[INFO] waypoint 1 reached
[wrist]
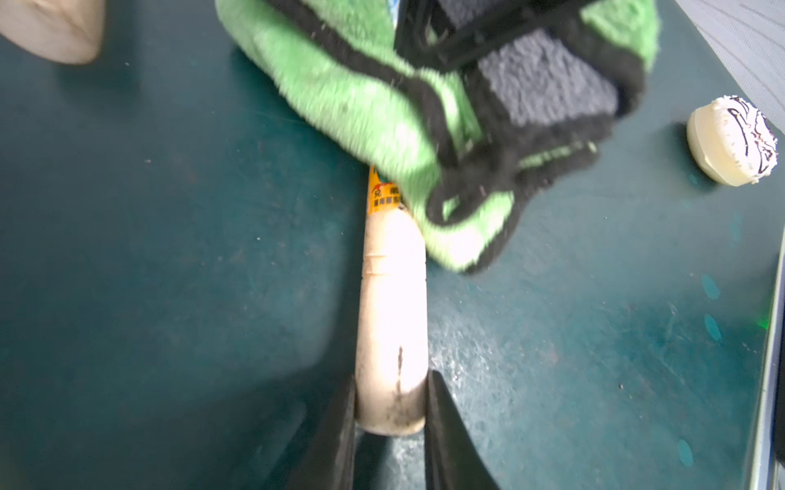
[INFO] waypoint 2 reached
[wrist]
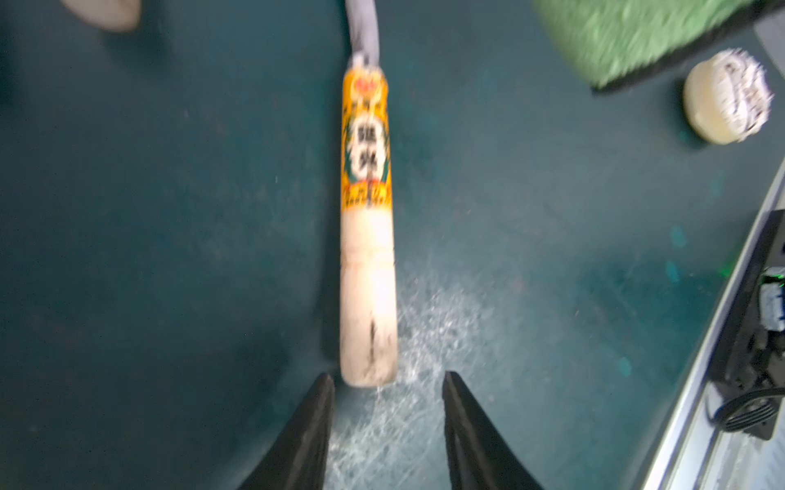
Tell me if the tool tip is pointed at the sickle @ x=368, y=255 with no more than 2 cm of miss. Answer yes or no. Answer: no
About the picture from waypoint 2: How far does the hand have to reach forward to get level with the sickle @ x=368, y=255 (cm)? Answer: 3 cm
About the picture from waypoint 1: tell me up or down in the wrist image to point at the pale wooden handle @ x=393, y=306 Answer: up
